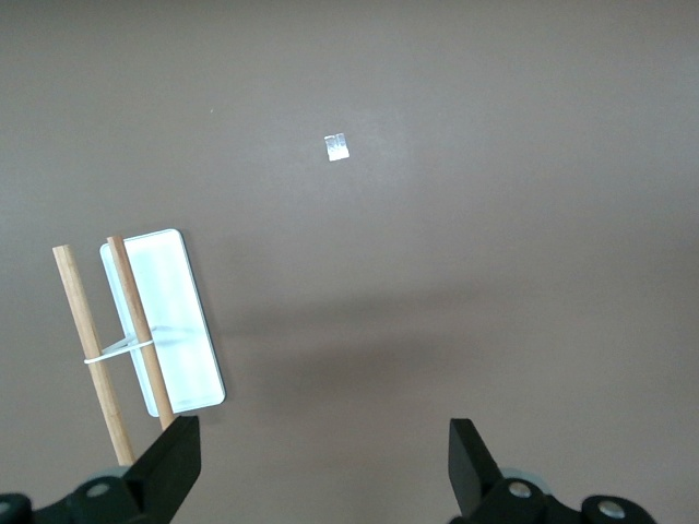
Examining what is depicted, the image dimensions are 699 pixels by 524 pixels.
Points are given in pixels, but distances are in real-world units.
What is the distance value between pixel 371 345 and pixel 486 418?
0.187 metres

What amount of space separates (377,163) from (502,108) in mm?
167

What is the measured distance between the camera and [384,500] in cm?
58.9

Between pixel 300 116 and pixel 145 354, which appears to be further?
pixel 300 116

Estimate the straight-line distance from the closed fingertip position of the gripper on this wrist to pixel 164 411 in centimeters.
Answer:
36.5

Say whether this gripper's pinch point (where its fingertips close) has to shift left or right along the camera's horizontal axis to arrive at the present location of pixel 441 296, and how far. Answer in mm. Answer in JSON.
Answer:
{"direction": "right", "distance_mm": 125}

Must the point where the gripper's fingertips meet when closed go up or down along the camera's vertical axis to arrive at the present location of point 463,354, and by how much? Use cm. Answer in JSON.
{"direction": "down", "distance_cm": 5.4}

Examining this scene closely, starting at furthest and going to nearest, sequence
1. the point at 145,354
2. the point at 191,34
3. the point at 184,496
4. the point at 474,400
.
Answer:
1. the point at 474,400
2. the point at 191,34
3. the point at 145,354
4. the point at 184,496

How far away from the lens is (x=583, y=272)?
21.39 inches

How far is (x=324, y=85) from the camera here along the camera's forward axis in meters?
0.516

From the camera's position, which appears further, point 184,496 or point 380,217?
point 380,217

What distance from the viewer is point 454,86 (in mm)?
514

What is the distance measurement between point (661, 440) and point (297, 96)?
664mm

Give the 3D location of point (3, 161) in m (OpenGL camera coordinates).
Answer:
(-0.441, 0.134, -0.531)

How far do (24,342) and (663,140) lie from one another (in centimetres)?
86.6

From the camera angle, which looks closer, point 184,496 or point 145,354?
point 184,496

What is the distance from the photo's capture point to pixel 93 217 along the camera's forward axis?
54.0 centimetres

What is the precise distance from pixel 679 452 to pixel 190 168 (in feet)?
2.473

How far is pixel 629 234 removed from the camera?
53.6cm

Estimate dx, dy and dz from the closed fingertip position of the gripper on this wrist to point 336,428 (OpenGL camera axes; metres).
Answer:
(-0.011, -0.158, -0.411)

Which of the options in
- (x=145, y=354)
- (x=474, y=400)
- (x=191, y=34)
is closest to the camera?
(x=145, y=354)

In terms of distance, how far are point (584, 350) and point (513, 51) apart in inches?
15.42

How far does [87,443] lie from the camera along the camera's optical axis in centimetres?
58.1

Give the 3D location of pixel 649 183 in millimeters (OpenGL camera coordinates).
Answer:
(373, 104, -528)

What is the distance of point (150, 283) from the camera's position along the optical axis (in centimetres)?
54.4

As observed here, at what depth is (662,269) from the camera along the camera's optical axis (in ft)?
1.776

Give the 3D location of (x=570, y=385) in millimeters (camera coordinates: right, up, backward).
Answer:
(292, -160, -564)
